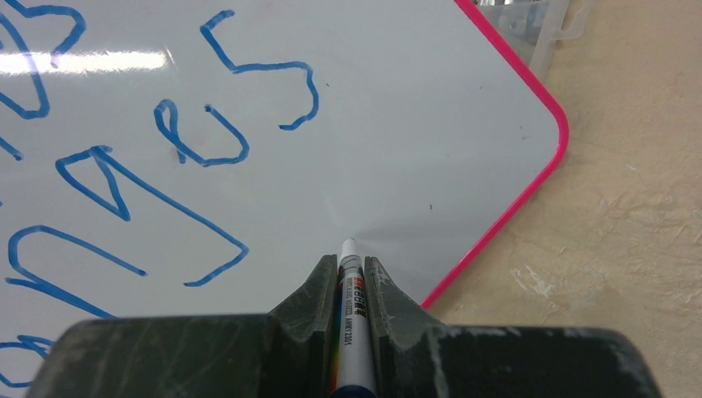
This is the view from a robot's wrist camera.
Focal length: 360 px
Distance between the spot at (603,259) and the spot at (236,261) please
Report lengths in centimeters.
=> 20.0 centimeters
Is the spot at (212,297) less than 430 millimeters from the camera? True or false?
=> true
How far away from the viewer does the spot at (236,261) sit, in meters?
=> 0.193 meters
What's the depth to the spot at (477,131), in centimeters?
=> 19.3 centimeters
